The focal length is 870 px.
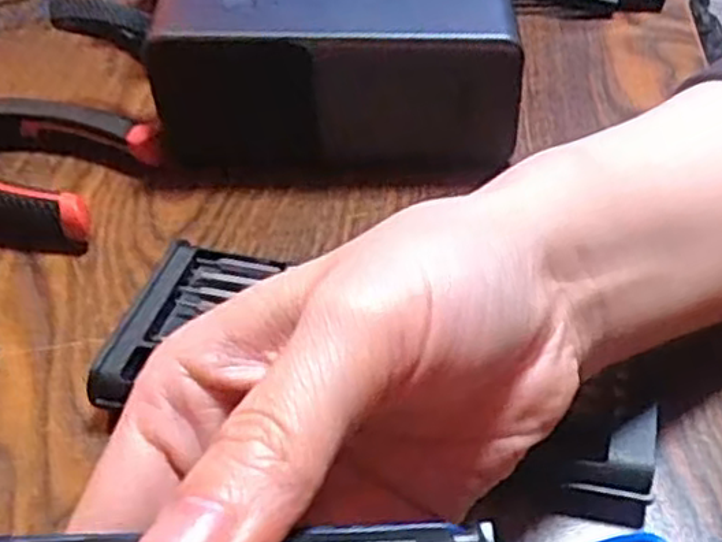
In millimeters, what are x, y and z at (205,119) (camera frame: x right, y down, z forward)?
(-53, -53, 327)

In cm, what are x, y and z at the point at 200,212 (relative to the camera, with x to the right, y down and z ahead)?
(-5.5, -2.0, 32.3)

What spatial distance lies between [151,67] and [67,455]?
0.137m

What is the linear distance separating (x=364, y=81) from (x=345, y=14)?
0.078 feet

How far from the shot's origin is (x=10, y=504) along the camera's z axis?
23.7 centimetres

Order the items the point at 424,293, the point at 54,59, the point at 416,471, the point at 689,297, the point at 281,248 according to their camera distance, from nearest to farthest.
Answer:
1. the point at 424,293
2. the point at 416,471
3. the point at 689,297
4. the point at 281,248
5. the point at 54,59

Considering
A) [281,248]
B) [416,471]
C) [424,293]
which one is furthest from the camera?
[281,248]

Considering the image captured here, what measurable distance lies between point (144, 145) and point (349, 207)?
0.257 ft

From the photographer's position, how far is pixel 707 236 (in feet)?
0.708

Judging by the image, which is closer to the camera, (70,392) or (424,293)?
(424,293)

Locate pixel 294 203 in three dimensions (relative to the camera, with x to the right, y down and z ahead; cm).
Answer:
(-2.3, -2.4, 32.6)

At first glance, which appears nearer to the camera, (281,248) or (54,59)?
(281,248)

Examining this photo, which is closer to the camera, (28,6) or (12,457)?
(12,457)

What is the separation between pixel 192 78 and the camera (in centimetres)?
31.7

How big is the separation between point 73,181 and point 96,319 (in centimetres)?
7.9

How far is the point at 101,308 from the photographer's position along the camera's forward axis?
28.9 cm

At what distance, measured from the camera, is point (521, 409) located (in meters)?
0.174

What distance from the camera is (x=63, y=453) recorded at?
0.248 meters

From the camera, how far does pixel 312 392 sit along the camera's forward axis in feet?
0.455

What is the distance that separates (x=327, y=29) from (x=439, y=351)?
0.186 meters

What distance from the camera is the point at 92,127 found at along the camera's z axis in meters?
0.343

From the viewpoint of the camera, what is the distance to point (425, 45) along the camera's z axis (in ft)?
1.014
